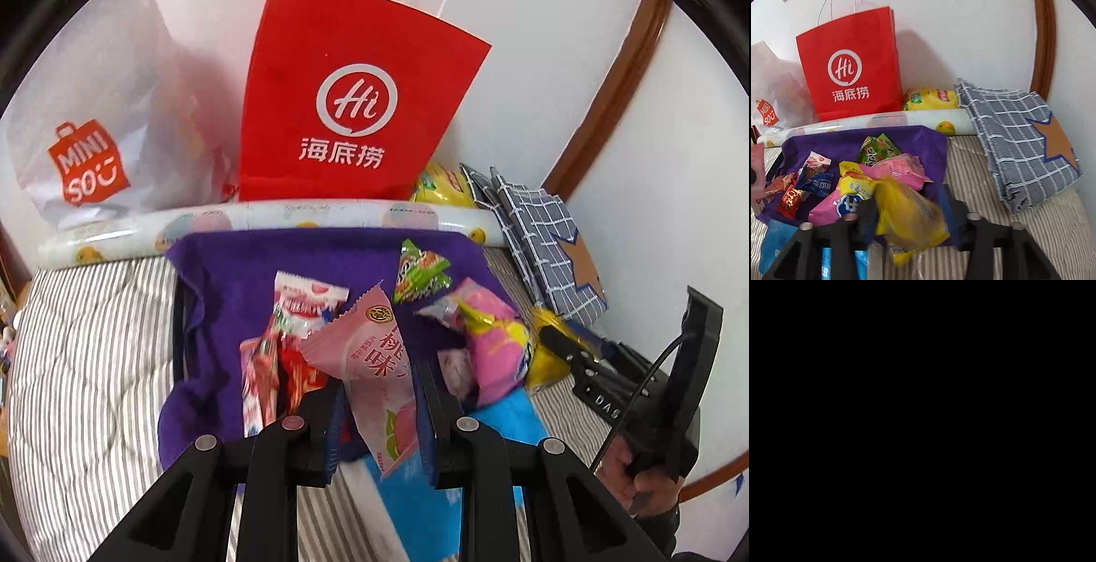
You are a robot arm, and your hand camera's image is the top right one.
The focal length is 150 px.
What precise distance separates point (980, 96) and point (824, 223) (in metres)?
0.34

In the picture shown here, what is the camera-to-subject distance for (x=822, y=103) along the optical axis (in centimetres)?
31.7

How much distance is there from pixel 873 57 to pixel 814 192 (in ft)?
0.89

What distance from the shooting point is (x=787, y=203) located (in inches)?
6.11

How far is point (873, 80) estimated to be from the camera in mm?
294

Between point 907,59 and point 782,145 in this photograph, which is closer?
point 782,145

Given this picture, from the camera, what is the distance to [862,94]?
1.020ft

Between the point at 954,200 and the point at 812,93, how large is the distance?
388 mm

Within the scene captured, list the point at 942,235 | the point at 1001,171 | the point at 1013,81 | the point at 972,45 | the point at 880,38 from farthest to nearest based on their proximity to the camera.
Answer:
1. the point at 1013,81
2. the point at 972,45
3. the point at 880,38
4. the point at 1001,171
5. the point at 942,235

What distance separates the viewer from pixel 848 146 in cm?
28.8

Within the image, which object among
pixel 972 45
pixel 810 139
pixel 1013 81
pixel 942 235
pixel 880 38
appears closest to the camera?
pixel 942 235

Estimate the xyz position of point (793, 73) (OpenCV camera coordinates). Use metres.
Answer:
(-0.368, -0.203, 0.291)

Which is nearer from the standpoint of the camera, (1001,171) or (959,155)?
(1001,171)

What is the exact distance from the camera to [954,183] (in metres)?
0.24

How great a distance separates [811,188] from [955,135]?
30.0 cm

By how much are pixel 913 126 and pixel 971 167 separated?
0.427ft

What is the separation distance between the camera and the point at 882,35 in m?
0.23

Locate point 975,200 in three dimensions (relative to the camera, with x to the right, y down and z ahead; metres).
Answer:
(0.080, 0.090, 0.208)

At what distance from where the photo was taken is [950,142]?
1.037 feet

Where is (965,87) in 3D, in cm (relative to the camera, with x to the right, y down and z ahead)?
(9.1, -11.2, 30.6)

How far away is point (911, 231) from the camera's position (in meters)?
0.10

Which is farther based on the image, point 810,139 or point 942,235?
point 810,139

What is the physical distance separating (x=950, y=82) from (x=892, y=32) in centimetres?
24.3
